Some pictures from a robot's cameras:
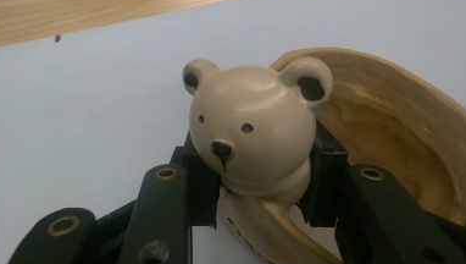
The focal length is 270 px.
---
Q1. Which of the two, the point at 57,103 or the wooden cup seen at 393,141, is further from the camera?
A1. The point at 57,103

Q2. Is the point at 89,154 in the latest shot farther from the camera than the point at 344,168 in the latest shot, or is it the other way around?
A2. The point at 89,154 in the latest shot

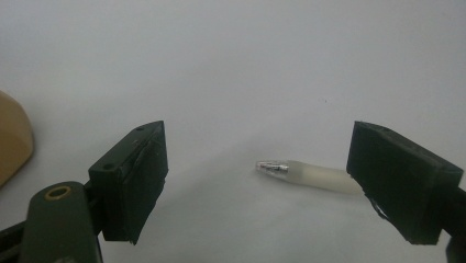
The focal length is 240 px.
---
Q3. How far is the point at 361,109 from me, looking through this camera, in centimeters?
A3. 15.6 cm

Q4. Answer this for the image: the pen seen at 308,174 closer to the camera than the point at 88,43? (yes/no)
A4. Yes

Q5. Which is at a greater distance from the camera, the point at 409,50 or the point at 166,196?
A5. The point at 409,50

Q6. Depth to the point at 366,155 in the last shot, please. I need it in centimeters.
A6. 8.4 cm

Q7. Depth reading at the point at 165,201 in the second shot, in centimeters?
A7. 11.8 cm

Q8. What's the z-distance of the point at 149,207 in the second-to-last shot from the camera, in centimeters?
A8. 6.0 cm

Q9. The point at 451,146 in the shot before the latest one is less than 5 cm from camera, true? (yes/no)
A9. No

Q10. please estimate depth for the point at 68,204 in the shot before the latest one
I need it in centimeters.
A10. 14.0 cm

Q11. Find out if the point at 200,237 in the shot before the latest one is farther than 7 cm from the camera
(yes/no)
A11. Yes

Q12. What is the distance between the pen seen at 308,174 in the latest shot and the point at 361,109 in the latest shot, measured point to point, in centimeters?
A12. 6.8 cm

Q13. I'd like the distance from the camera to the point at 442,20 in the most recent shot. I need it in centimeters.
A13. 21.0 cm

